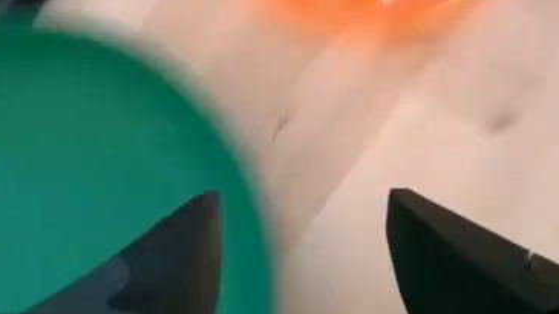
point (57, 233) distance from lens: 9.3 inches
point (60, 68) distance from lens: 9.6 inches
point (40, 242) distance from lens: 9.3 inches
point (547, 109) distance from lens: 9.1 inches
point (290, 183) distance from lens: 9.3 inches
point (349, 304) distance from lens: 8.5 inches
